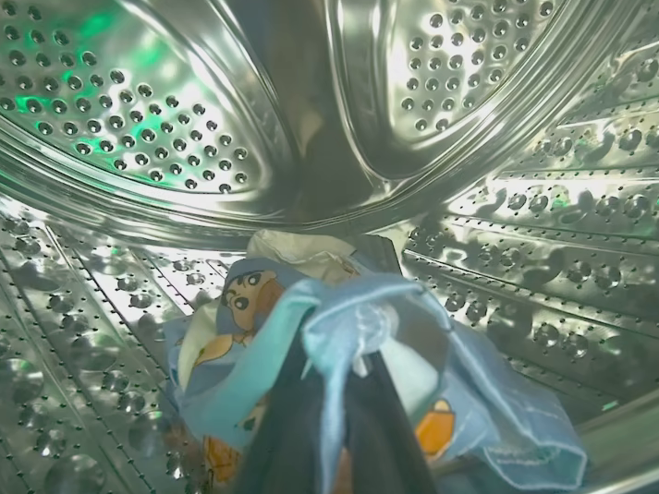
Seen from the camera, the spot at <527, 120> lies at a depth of 12.5 in.
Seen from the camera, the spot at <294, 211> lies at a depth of 14.9 in.
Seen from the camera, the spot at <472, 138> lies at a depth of 13.3 in.
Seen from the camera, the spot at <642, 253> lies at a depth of 9.0 in.
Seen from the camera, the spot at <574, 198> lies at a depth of 11.0 in.
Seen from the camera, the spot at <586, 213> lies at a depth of 10.5 in.
